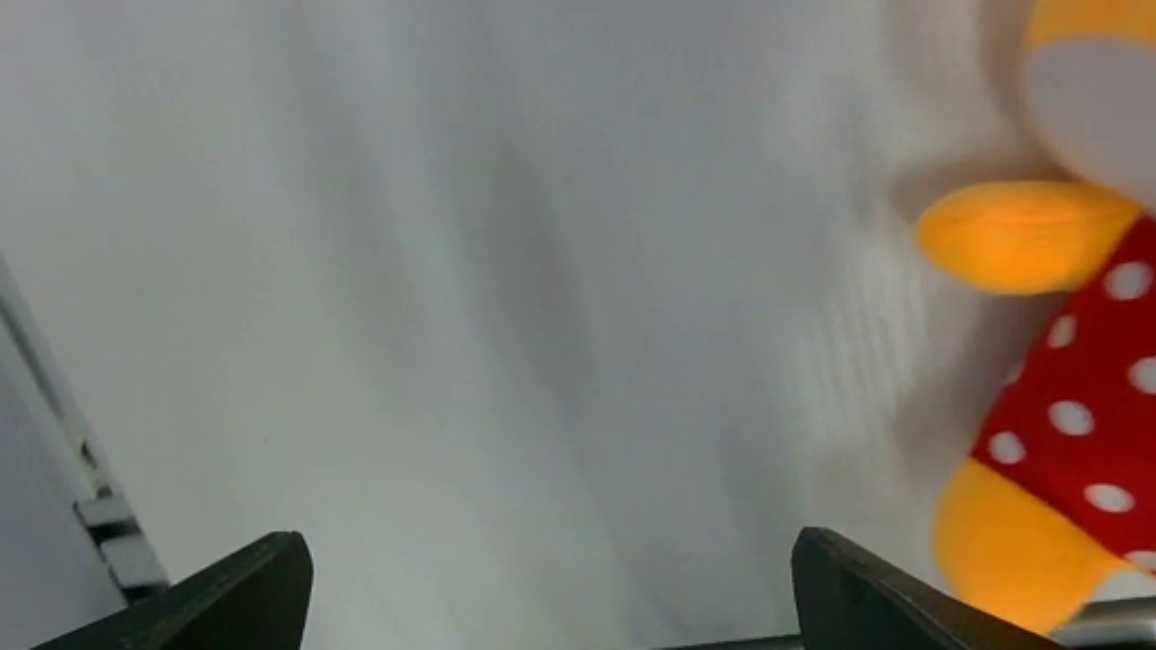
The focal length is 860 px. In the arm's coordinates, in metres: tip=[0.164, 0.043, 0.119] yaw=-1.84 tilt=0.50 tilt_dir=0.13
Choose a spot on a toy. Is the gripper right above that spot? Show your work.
Toy: at (1097, 471)
Spot straight below the gripper: (629, 356)
Offset right in the picture ≈ 0.109 m
Offset up in the picture ≈ -0.004 m
Picture right, in the arm's axes = (cos(yaw), sin(yaw)) = (cos(-1.84), sin(-1.84)) = (-0.266, -0.964)
Picture up, in the arm's axes = (-sin(yaw), cos(yaw)) = (0.964, -0.266)
Move = offset right × picture right + offset up × picture up = 0.109 × (-0.266, -0.964) + (-0.004) × (0.964, -0.266) = (-0.033, -0.104) m
Target = tip + move = (0.164, 0.043) + (-0.033, -0.104) = (0.131, -0.061) m
Distance to move = √((-0.033)² + (-0.104)²) = 0.109 m
Lined up (within 0.02 m)? 0.109 ≥ 0.02, so no
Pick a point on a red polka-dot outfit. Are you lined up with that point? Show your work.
Red polka-dot outfit: at (1108, 427)
Spot straight below the gripper: (629, 356)
Offset right in the picture ≈ 0.108 m
Offset up in the picture ≈ 0.006 m (as if seen from straight overhead; perspective puts the point's pixel below the landing spot)
Picture right, in the arm's axes = (cos(yaw), sin(yaw)) = (cos(-1.84), sin(-1.84)) = (-0.266, -0.964)
Picture up, in the arm's axes = (-sin(yaw), cos(yaw)) = (0.964, -0.266)
Move = offset right × picture right + offset up × picture up = 0.108 × (-0.266, -0.964) + 0.006 × (0.964, -0.266) = (-0.023, -0.106) m
Target = tip + move = (0.164, 0.043) + (-0.023, -0.106) = (0.141, -0.063) m
Distance to move = √((-0.023)² + (-0.106)²) = 0.108 m
Lined up (within 0.02 m)? 0.108 ≥ 0.02, so no
